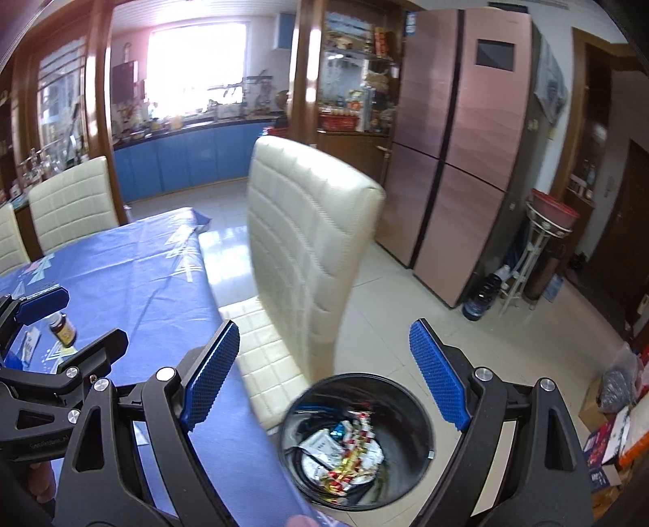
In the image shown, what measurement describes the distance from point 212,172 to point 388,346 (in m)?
2.79

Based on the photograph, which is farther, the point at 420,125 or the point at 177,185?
the point at 177,185

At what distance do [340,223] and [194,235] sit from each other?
395 millimetres

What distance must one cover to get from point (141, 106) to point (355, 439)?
12.226 ft

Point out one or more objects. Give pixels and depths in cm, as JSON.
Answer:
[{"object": "black trash bin", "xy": [414, 409], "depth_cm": 32.1}]

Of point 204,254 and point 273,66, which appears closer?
point 204,254

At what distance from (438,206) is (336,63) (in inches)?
54.71

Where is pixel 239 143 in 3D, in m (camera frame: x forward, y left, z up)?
(2.725, 1.032, 1.439)

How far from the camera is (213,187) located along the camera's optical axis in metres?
2.76

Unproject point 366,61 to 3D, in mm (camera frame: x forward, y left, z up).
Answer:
(1593, -363, 1677)

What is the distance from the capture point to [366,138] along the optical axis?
5.553 feet

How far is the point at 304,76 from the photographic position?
4.879ft

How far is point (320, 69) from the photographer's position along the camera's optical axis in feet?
4.37

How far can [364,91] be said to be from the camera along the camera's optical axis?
4.947 feet

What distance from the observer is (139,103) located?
6.723ft

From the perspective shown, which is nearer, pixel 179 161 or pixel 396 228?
pixel 396 228

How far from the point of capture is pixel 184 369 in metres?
0.07

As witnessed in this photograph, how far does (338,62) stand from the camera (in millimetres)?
1530
